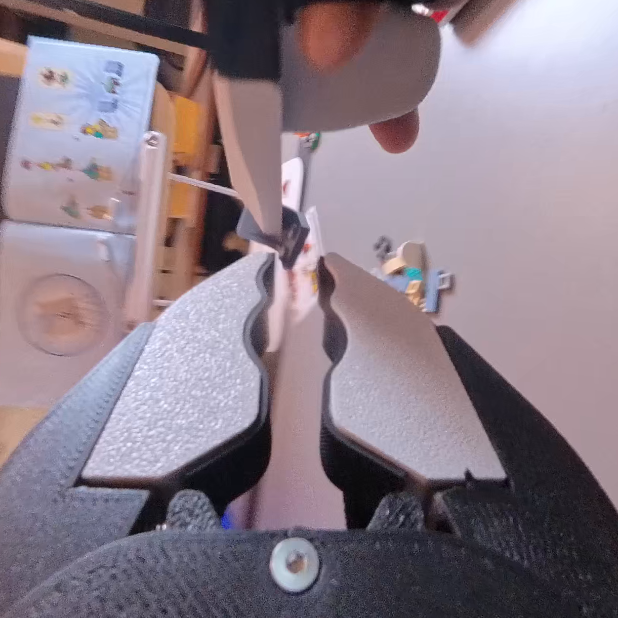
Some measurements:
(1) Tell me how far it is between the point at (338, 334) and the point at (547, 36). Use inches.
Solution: About 7.2 inches
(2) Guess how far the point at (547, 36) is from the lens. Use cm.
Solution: About 17.9 centimeters
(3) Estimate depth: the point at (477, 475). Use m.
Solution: About 0.067 meters
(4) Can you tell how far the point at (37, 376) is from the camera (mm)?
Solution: About 409 millimeters
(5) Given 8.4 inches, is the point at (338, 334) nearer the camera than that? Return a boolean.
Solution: True
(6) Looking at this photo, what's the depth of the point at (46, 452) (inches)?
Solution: About 2.6 inches
